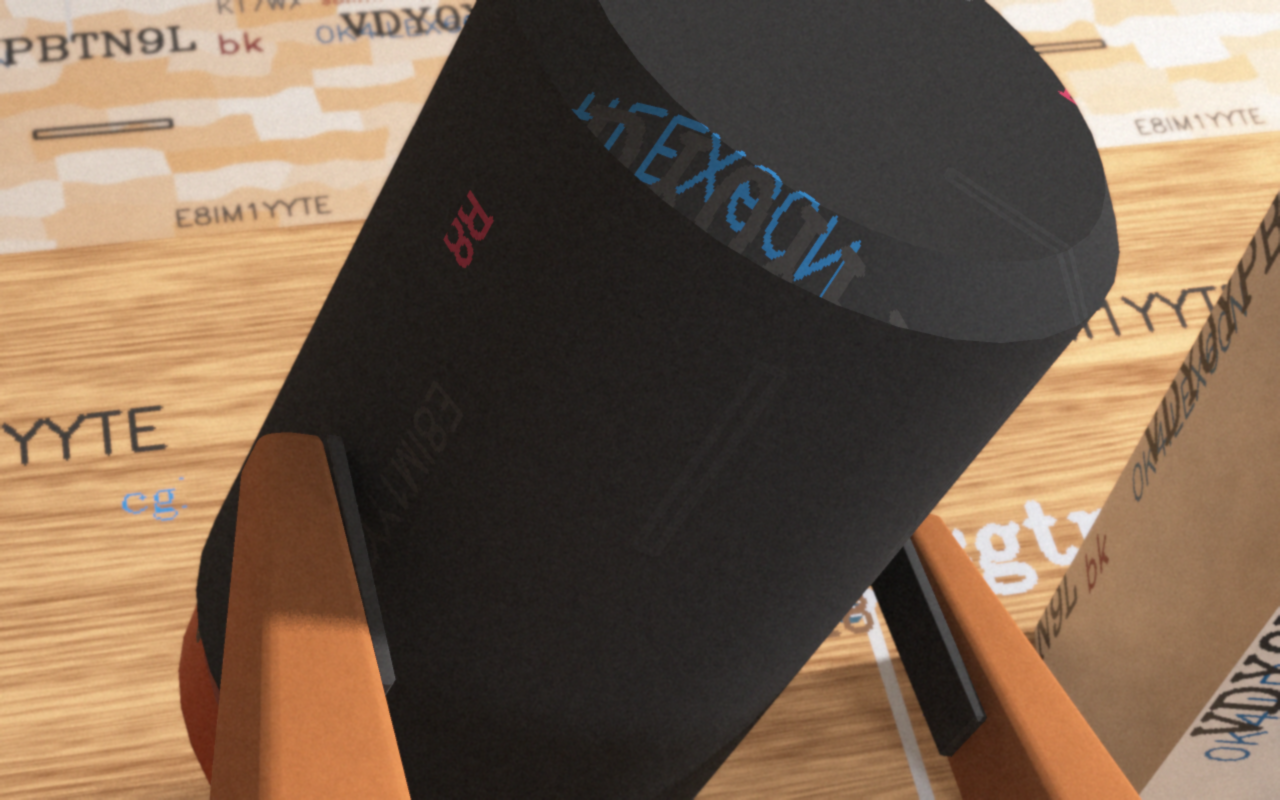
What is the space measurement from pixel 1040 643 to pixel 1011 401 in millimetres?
252

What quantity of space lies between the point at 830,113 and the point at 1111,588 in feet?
0.748

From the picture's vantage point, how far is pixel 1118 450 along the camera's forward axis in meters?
0.516

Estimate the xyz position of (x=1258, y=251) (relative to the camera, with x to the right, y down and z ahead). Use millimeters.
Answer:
(107, -26, 363)

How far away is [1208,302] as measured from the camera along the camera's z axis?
21.51 inches

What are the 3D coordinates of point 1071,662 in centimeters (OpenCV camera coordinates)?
(9.3, 5.7, 45.2)

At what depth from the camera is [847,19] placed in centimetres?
24.2

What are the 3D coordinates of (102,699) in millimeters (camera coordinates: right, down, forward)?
(-115, 64, 448)

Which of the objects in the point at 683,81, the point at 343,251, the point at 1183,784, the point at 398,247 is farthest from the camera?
the point at 343,251

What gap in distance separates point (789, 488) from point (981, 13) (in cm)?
7.0

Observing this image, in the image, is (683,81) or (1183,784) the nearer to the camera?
(683,81)

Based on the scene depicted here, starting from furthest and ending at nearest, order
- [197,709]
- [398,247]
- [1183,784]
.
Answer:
[1183,784] → [197,709] → [398,247]

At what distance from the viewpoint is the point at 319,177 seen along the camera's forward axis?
1.343 m

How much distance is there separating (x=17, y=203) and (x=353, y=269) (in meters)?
1.111

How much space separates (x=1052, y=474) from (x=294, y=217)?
2.898ft

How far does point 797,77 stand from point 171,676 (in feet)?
0.891

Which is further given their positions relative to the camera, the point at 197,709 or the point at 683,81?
the point at 197,709

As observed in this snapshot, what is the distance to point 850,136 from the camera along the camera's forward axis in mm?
223

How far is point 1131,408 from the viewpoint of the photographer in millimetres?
524

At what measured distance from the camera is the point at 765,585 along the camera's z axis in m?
0.242

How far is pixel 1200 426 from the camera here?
38.4cm

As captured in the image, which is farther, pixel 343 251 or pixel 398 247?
pixel 343 251

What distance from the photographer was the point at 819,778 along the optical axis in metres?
0.456
